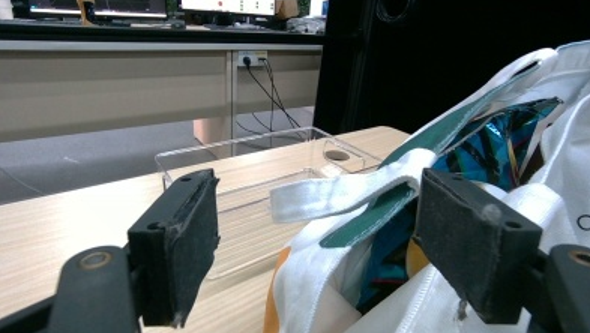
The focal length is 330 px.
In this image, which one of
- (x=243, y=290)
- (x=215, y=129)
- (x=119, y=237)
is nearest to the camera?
(x=243, y=290)

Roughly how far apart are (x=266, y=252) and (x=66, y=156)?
1.962m

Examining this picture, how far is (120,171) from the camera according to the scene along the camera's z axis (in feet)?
5.777

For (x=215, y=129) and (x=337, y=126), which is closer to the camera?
(x=337, y=126)

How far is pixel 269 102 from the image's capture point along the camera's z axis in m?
1.877

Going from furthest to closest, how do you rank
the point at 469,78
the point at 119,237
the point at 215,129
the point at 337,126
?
the point at 215,129 > the point at 337,126 > the point at 469,78 > the point at 119,237

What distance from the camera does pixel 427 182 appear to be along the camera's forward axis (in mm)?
98

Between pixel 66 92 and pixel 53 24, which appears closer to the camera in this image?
pixel 53 24

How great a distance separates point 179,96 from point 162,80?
0.108 metres

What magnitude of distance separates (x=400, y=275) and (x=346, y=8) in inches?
55.42

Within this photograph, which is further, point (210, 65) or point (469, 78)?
point (210, 65)

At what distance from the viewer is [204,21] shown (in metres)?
1.886

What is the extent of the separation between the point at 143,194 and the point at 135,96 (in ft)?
3.863

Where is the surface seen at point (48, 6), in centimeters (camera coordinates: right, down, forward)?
(-110.7, -72.0, 144.8)

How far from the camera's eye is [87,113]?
137.3cm

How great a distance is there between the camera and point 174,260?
2.68 inches

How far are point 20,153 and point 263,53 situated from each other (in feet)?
4.921

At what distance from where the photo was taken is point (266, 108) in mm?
1887

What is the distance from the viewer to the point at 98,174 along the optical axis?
1706mm

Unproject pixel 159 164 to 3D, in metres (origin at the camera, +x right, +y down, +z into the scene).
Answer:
(-0.164, -0.003, 0.394)

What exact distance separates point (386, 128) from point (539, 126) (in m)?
0.577

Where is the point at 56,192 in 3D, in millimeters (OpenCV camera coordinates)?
(-1139, 125, 1535)

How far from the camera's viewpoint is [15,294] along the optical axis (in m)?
0.295
